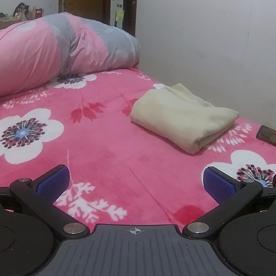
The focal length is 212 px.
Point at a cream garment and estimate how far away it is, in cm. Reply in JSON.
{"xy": [180, 119], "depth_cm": 49.4}
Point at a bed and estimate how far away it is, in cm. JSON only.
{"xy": [107, 158], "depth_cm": 44.0}
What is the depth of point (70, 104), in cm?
65.8
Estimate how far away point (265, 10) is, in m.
0.958
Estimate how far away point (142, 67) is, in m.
2.041
